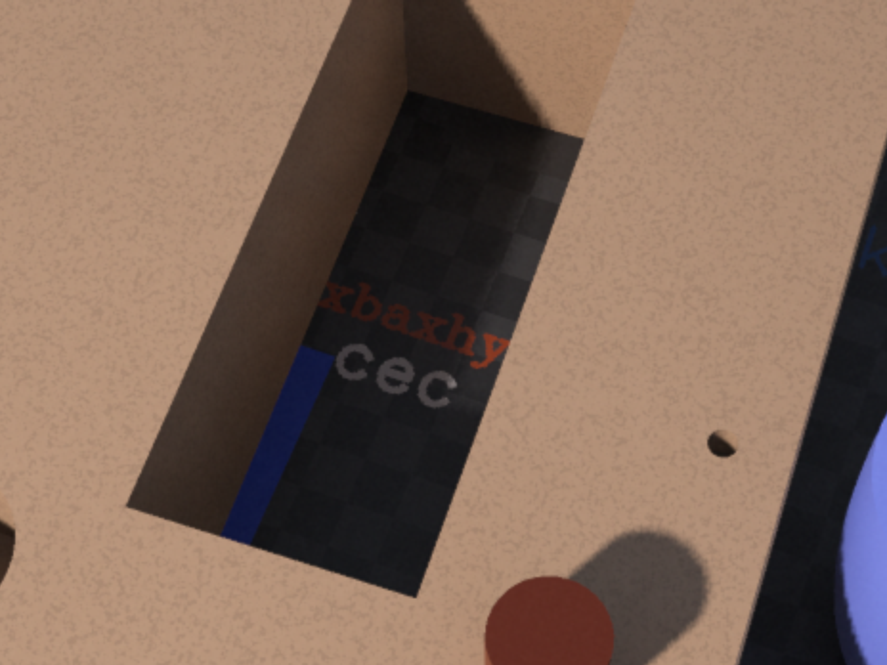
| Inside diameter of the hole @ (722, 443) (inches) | 0.2 |
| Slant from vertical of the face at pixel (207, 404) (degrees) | 0 |
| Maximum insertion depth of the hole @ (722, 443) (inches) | 0.3 |
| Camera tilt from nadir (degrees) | 28 |
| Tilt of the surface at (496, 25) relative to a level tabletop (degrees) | 90 |
